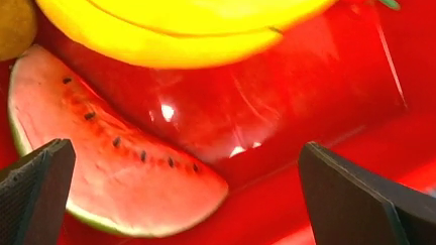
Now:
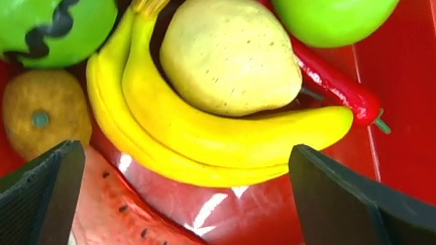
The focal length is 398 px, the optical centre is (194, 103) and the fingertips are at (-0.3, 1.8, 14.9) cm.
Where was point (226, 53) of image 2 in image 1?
out of view
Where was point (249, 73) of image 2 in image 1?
out of view
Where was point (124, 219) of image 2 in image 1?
[92, 127]
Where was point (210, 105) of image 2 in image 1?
out of view
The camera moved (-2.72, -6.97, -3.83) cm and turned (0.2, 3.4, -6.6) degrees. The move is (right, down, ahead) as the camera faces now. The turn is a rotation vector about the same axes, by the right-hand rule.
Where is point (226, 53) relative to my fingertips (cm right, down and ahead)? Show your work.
In image 1: out of view, so can't triangulate
Estimated depth ~ 22.0 cm
Right of the camera = (x - centre x) * depth / focal length = (226 - 194) * 22.0 / 398 = 1.8 cm
Down from the camera = (y - centre y) * depth / focal length = (53 - 103) * 22.0 / 398 = -2.8 cm
From the fingertips = (right, down, depth) - fingertips = (1.8, -2.8, 22.0) - (-0.3, 1.8, 14.9) = (2.1, -4.6, 7.1) cm
Between the fingers? no
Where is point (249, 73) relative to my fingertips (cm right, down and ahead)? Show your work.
In image 1: out of view, so can't triangulate
Estimated depth ~ 22.4 cm
Right of the camera = (x - centre x) * depth / focal length = (249 - 194) * 22.4 / 398 = 3.1 cm
Down from the camera = (y - centre y) * depth / focal length = (73 - 103) * 22.4 / 398 = -1.7 cm
From the fingertips = (right, down, depth) - fingertips = (3.1, -1.7, 22.4) - (-0.3, 1.8, 14.9) = (3.4, -3.5, 7.5) cm
Between the fingers? no
